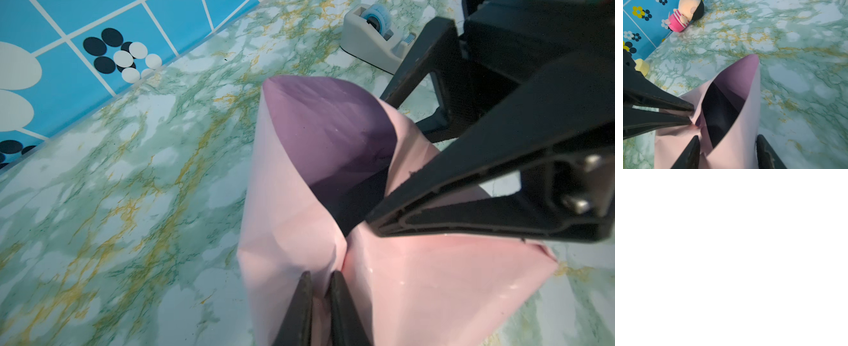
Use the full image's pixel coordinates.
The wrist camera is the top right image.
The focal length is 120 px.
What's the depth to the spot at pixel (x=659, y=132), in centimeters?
Roughly 12.1 cm from the viewpoint.
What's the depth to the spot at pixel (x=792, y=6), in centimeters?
Roughly 34.5 cm from the viewpoint.
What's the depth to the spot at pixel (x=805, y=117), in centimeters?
Roughly 21.3 cm from the viewpoint.
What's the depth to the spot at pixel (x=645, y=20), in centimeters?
Roughly 49.5 cm from the viewpoint.
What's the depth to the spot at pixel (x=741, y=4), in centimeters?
Roughly 44.5 cm from the viewpoint.
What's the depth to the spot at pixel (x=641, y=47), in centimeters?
Roughly 53.1 cm from the viewpoint.
